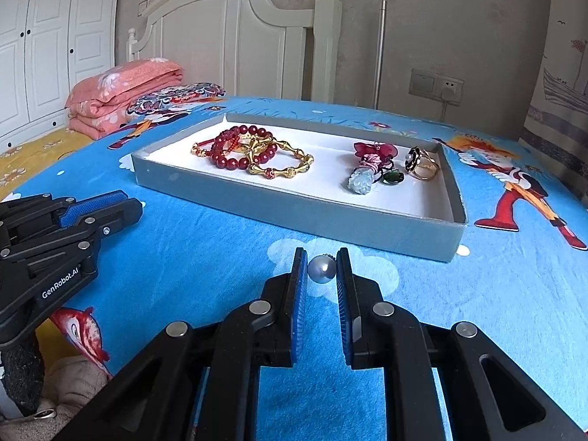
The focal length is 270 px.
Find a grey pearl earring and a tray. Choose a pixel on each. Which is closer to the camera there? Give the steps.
Grey pearl earring: pixel (322, 268), depth ≈ 11.8 cm
Tray: pixel (302, 218), depth ≈ 17.7 cm
Depths: 11.8 < 17.7
Closer to the camera: grey pearl earring
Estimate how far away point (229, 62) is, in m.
0.999
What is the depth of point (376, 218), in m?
0.160
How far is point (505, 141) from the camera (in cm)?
48.7
